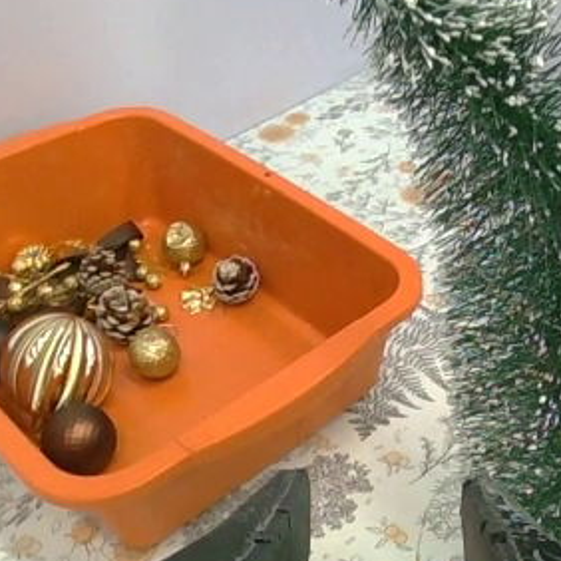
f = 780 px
Suppose the length of the gold striped ball seen at (56, 359) minus the length of the orange tray seen at (237, 369) came out below zero. Must something have gone wrong?
no
Which of the orange tray seen at (237, 369) or the gold striped ball seen at (56, 359) would be the wrong answer to 'which is bigger in real life?'
the gold striped ball
If the photo were rotated a quarter turn counterclockwise, would the small pinecone seen at (122, 309) end up nearer the top or bottom?
bottom
